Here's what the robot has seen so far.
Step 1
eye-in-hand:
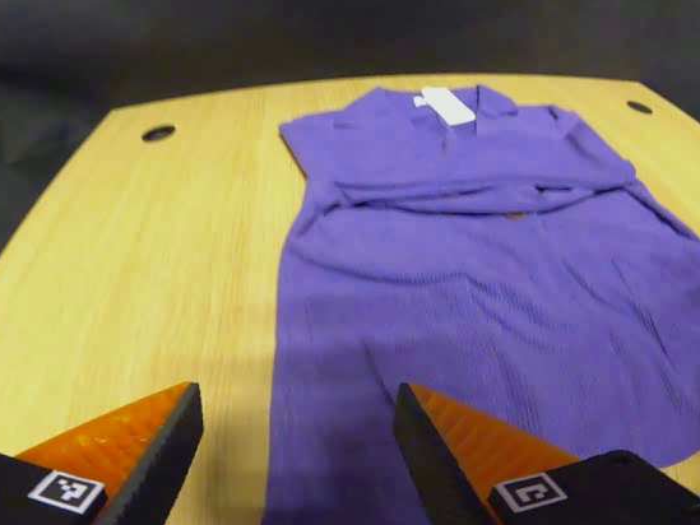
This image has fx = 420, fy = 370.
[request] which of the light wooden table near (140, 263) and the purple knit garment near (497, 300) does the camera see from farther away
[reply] The light wooden table.
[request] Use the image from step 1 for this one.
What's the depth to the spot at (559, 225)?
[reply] 340 millimetres.
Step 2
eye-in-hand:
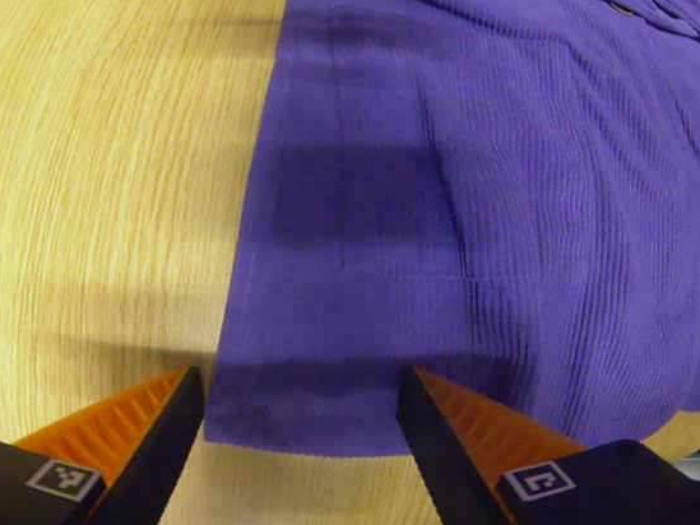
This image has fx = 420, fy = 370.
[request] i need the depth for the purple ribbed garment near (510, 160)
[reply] 158 millimetres.
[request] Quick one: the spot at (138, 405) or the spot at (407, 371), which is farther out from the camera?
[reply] The spot at (407, 371).
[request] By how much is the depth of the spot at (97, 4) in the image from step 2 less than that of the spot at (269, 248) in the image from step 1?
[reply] 204 millimetres.
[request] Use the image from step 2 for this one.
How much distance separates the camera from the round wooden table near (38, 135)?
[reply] 138 millimetres.
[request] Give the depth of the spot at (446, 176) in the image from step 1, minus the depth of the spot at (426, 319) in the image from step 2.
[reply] 251 millimetres.
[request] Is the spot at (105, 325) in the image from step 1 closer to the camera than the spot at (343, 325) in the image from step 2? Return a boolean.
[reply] False
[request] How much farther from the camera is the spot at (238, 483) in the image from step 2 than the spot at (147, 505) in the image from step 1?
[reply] 61 millimetres.
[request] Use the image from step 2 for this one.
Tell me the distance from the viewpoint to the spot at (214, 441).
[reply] 137 millimetres.
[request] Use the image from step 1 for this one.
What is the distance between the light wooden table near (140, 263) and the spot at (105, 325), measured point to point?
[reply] 81 millimetres.
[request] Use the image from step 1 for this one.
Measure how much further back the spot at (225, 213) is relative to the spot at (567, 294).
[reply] 109 millimetres.
